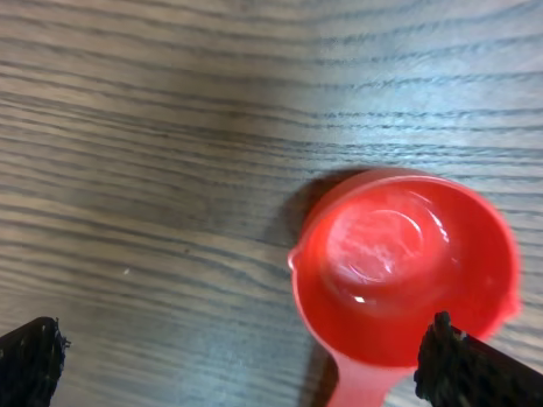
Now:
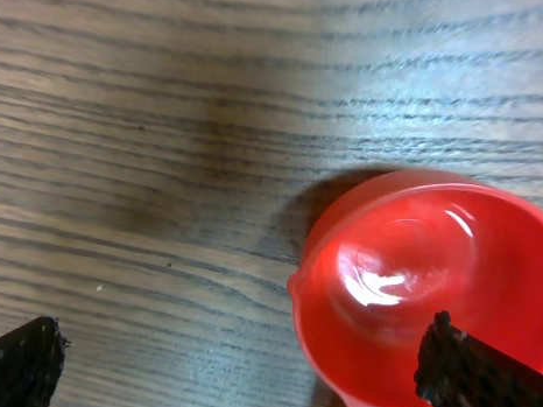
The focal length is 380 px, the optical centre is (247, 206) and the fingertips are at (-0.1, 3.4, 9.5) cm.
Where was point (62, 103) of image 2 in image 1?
[99, 114]
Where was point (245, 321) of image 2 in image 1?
[252, 299]
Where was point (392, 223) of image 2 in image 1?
[374, 213]
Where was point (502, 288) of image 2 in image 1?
[461, 267]
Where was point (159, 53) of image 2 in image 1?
[181, 74]
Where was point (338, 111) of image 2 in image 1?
[328, 122]
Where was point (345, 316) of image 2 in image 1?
[336, 292]
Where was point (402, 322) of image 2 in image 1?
[383, 298]
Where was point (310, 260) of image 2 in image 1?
[305, 240]
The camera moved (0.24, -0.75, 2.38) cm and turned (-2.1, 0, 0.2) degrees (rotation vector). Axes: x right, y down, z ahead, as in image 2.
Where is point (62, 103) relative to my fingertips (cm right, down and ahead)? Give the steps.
Match in image 1: (99, 114)
Lens distortion: small
With the camera's turn undone = (99, 114) rotated by (2.1, 0, -0.2) degrees = (97, 100)
Shift in x = 97 − 62 = 35 px
Pixels from centre = 97 − 247 = -150 px
Depth = (focal length × move right − pixels from centre × move ahead) / shift = (380 × 0.24 − (-150) × 2.38) / 35 = (91.2 − (-357)) / 35 = 448.2 / 35 = 12.8 cm
Right of the camera = (x − centre x) × depth / focal length = (62 − 247) × 12.8 / 380 = -6.2 cm
Down from the camera = (y − centre y) × depth / focal length = (103 − 206) × 12.8 / 380 = -3.5 cm
Offset = (right, down, depth) − fingertips = (-6.2, -3.5, 12.8) − (-0.1, 3.4, 9.5) = (-6.1, -6.9, 3.3) cm
Would the fingertips close on that exact spot? no
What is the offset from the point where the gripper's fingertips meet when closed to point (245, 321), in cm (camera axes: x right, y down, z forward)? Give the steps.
Match in image 1: (252, 299)
Lens distortion: small
With the camera's turn undone = (252, 299) rotated by (2.1, 0, -0.2) degrees = (252, 284)
Shift in y = 284 − 321 = -37 px
Pixels from centre = 284 − 206 = 78 px
Depth = (focal length × move down − pixels from centre × move ahead) / shift = (380 × (-0.75) − 78 × 2.38) / (-37) = (-285 − 185.64) / (-37) = -470.64 / (-37) = 12.7 cm
Right of the camera = (x − centre x) × depth / focal length = (245 − 247) × 12.7 / 380 = -0.1 cm
Down from the camera = (y − centre y) × depth / focal length = (321 − 206) × 12.7 / 380 = 3.8 cm
Offset = (right, down, depth) − fingertips = (-0.1, 3.8, 12.7) − (-0.1, 3.4, 9.5) = (0.0, 0.4, 3.2) cm
Would the fingertips close on that exact spot? no
